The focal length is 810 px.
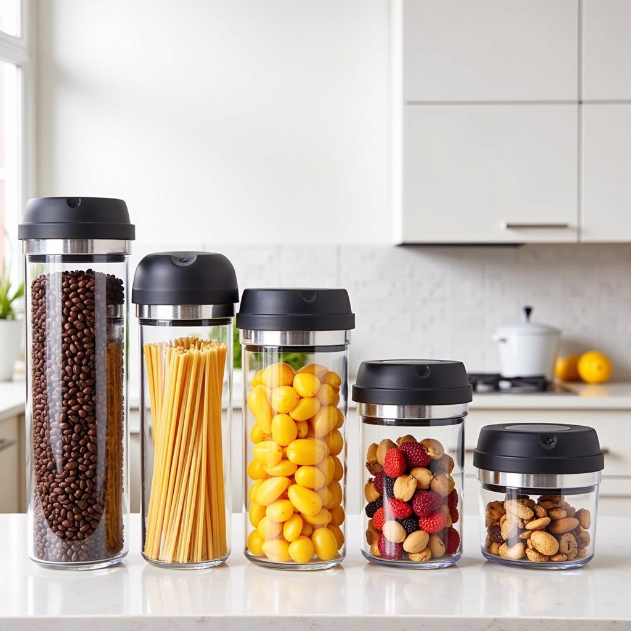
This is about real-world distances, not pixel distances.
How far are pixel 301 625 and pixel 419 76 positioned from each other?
2251mm

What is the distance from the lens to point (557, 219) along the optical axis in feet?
8.97

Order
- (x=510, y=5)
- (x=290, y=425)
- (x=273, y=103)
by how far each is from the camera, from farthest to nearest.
1. (x=273, y=103)
2. (x=510, y=5)
3. (x=290, y=425)

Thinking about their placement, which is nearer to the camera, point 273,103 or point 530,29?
point 530,29

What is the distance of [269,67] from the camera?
124 inches

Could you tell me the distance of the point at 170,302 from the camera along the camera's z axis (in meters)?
0.91

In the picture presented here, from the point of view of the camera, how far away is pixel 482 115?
8.90 ft

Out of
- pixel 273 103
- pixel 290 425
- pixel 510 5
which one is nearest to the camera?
pixel 290 425

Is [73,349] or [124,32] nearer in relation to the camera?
[73,349]

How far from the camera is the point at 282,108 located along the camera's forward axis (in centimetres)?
316

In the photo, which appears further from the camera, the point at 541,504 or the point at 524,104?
the point at 524,104

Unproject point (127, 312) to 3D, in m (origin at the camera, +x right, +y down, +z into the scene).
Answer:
(-0.22, 0.00, 0.97)

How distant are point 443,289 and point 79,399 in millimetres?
2406

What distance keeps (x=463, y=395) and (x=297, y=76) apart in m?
2.45

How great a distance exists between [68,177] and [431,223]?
1.46m

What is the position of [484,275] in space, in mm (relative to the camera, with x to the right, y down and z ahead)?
(663, -156, 3176)

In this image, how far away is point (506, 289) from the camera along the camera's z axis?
3178 mm

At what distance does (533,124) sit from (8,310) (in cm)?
201

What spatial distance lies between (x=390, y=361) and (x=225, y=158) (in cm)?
233

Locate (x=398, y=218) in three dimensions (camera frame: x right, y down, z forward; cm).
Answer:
(29, -34, 280)

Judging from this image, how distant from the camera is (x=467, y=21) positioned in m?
2.69

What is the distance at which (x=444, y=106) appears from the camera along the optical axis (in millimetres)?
2707

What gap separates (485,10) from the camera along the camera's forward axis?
2682mm
